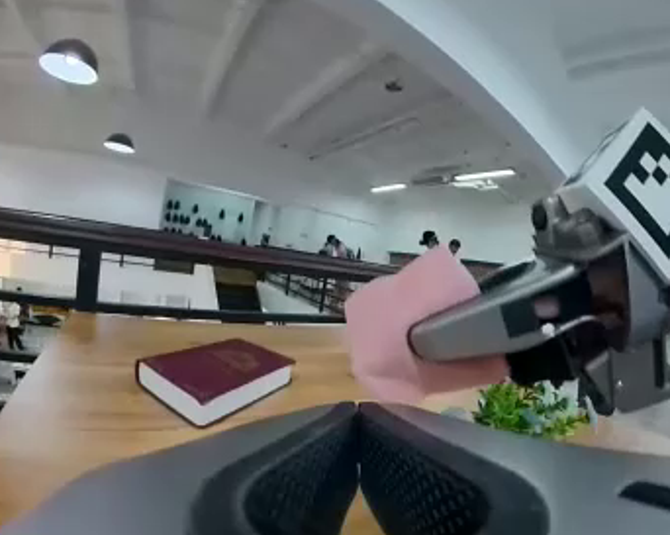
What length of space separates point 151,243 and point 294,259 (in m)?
0.456

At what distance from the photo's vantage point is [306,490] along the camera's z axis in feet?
0.238

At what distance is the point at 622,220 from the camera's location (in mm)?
98

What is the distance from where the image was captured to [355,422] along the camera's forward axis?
98mm

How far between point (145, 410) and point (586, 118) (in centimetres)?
432.0

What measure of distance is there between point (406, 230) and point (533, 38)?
13.192 feet

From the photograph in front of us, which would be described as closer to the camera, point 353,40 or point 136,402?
point 136,402

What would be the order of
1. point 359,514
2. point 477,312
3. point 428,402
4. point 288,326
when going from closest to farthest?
point 477,312 < point 359,514 < point 428,402 < point 288,326

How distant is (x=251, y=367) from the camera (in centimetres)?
46.0

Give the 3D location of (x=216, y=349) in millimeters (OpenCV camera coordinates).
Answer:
(-210, 145, 500)

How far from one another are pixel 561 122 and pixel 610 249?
3.162 metres

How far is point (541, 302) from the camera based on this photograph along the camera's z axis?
12.9 centimetres

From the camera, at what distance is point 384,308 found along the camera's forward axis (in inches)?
7.61

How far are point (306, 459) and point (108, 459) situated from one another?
0.318 meters

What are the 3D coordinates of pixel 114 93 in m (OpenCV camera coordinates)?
(-3.766, -2.902, 3.960)

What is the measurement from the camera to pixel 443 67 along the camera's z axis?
1.328m

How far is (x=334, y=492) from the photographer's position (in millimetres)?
85

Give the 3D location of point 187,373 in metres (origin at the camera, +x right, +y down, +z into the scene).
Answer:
(-0.211, 0.150, 0.390)

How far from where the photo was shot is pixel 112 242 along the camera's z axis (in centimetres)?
71.8

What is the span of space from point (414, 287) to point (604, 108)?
13.597 feet

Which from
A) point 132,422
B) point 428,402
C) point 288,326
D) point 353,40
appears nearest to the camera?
point 132,422

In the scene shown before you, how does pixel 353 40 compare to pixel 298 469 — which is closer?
pixel 298 469
